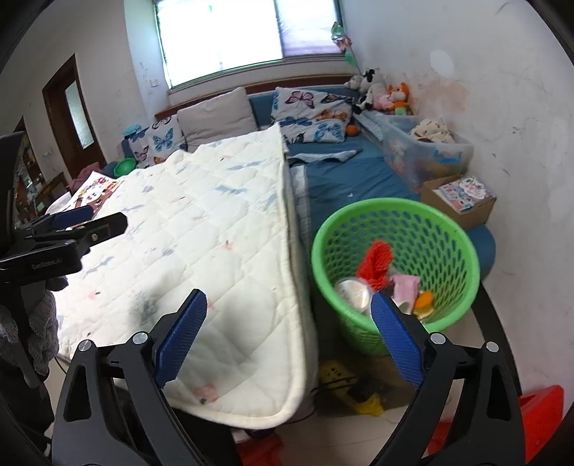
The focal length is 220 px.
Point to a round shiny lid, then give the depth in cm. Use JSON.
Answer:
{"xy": [353, 292], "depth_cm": 32.7}

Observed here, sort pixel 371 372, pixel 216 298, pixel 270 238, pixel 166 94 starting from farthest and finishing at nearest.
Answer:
pixel 166 94
pixel 371 372
pixel 270 238
pixel 216 298

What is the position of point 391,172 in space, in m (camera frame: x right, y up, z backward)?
(0.497, 0.286, -0.964)

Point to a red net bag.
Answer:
(377,264)

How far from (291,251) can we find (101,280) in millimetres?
343

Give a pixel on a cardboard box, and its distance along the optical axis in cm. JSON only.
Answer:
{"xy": [463, 197], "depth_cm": 63.3}

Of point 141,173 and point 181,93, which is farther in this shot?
point 181,93

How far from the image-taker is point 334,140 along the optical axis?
1347 mm

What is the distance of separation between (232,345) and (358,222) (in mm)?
306

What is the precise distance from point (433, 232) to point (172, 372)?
1.420ft

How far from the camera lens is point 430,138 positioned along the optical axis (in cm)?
71.3

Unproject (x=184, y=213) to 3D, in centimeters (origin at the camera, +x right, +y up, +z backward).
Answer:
(-20.1, 3.6, -39.2)

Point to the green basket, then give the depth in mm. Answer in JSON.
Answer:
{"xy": [445, 229], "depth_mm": 325}

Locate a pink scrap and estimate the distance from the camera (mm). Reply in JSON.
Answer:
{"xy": [405, 285], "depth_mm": 351}

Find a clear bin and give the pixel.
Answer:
[423,151]

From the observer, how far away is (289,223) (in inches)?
13.19

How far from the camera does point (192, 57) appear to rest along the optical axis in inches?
67.83

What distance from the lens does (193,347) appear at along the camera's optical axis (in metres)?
0.20

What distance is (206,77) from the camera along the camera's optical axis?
1856 mm

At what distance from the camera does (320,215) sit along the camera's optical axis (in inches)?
32.03

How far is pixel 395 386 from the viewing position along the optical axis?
12.93 inches

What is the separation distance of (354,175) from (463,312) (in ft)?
2.88

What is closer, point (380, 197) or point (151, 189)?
point (151, 189)
